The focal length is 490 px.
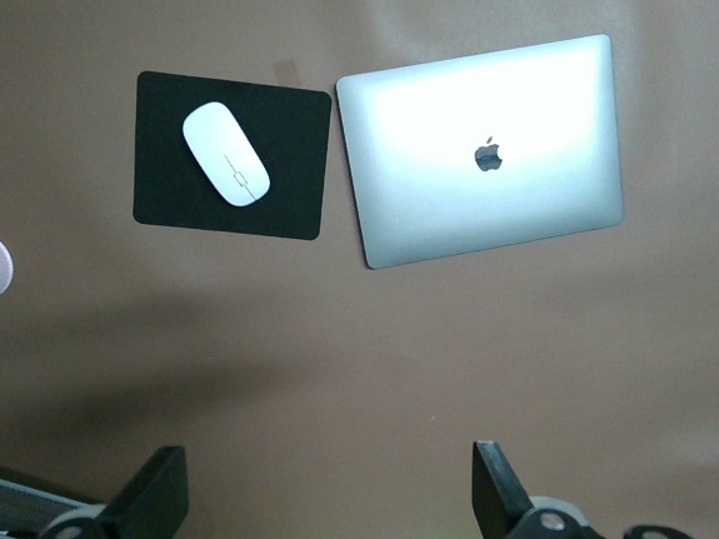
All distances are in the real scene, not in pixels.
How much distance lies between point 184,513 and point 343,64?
474 mm

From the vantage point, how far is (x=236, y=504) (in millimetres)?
602

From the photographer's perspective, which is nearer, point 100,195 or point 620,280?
point 100,195

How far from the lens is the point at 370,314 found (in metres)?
0.568

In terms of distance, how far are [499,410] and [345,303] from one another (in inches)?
9.28

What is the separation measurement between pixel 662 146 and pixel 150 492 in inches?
24.32

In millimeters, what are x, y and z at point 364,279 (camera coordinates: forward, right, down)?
(561, 6, 12)

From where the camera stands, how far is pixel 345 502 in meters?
0.609

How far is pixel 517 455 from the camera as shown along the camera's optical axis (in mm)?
609

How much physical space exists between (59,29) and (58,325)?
0.318 m

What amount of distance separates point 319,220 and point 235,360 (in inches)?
7.58

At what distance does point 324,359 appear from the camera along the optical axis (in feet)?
1.887

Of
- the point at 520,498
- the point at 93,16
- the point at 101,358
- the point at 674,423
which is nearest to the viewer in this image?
the point at 520,498

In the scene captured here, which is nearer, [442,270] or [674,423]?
[442,270]

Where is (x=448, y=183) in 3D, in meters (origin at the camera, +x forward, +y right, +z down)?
(0.540, 0.099, -0.096)

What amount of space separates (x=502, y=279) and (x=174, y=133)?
0.402m

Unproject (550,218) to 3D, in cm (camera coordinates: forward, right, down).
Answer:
(55.3, 22.0, -5.9)

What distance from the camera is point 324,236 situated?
550 mm

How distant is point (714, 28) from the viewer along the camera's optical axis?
0.529 meters

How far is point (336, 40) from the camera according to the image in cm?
51.4

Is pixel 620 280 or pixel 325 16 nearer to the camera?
pixel 325 16

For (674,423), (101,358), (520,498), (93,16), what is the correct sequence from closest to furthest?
1. (520,498)
2. (93,16)
3. (101,358)
4. (674,423)

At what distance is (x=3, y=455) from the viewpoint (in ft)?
1.890
